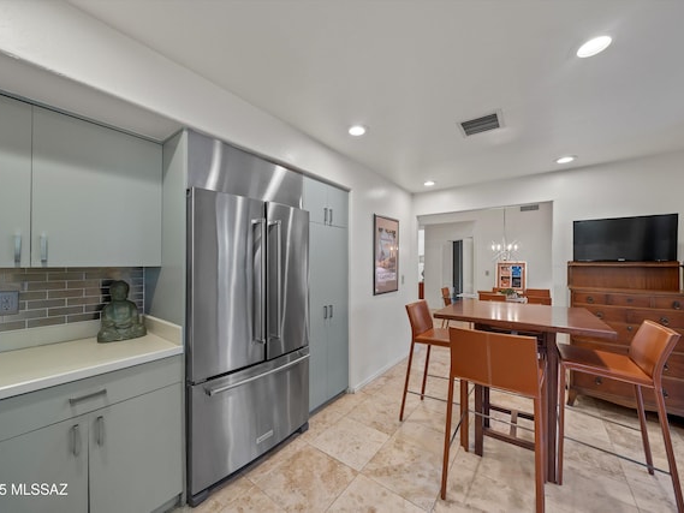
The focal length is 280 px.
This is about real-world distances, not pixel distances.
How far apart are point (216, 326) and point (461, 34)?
6.87ft

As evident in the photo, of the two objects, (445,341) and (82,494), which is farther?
(445,341)

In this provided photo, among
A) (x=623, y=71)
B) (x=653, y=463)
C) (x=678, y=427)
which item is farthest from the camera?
(x=678, y=427)

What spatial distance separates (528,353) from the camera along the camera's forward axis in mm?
1466

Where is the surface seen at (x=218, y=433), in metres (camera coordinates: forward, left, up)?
(1.75, 0.77, -1.10)

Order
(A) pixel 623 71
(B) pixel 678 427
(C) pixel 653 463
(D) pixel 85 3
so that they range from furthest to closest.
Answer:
(B) pixel 678 427, (C) pixel 653 463, (A) pixel 623 71, (D) pixel 85 3

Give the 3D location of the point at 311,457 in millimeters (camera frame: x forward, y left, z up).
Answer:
(2053, 216, -1479)

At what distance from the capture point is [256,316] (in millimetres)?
1939

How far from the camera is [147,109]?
4.99 ft

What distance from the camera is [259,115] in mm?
2056

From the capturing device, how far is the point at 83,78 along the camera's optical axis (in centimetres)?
131

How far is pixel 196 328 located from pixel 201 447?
71 cm

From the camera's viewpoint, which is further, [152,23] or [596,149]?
[596,149]

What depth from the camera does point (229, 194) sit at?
1.88m

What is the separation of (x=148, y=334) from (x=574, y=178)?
4433mm

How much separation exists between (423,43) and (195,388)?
229 cm

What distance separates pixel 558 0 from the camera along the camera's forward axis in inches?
46.0

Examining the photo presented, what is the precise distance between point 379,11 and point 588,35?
1.04 meters

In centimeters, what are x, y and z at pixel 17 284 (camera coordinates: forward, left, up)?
(160, 181, -16)

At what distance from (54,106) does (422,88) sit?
207cm

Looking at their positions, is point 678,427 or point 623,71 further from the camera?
point 678,427

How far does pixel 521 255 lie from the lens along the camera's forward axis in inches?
256

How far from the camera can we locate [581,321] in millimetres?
1729
